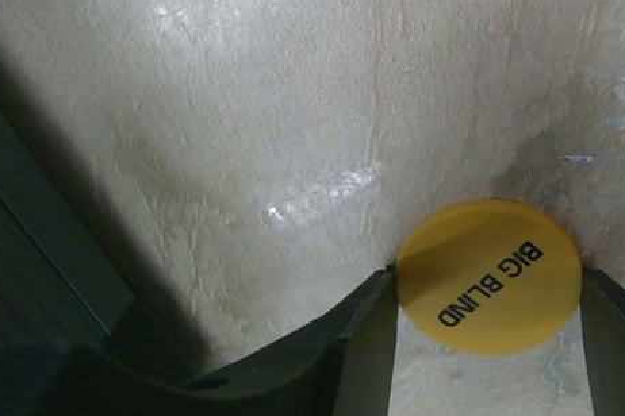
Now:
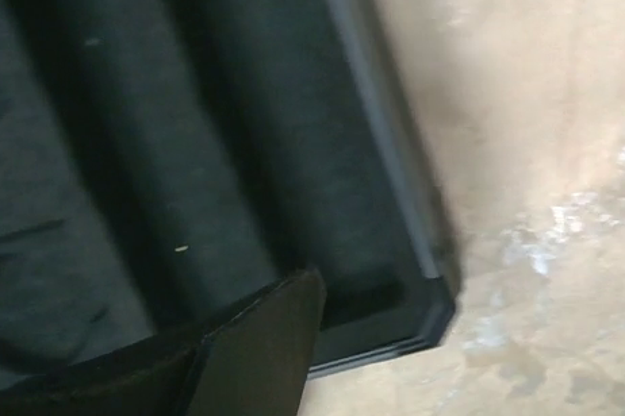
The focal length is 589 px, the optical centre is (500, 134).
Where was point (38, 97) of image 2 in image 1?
out of view
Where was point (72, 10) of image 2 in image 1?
out of view
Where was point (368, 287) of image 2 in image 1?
out of view
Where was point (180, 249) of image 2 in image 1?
out of view
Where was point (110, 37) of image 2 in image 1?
out of view
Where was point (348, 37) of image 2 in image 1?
out of view
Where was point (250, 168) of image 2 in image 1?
out of view
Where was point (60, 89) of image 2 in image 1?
out of view
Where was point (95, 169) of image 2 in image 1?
out of view
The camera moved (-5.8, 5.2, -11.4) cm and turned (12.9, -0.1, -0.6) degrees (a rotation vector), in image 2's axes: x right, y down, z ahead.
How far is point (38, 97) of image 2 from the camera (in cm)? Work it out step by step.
Same point in image 1: out of view, so can't triangulate
Depth ≈ 19.7 cm
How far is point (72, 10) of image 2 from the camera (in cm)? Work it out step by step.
Same point in image 1: out of view, so can't triangulate
Depth ≈ 21.0 cm
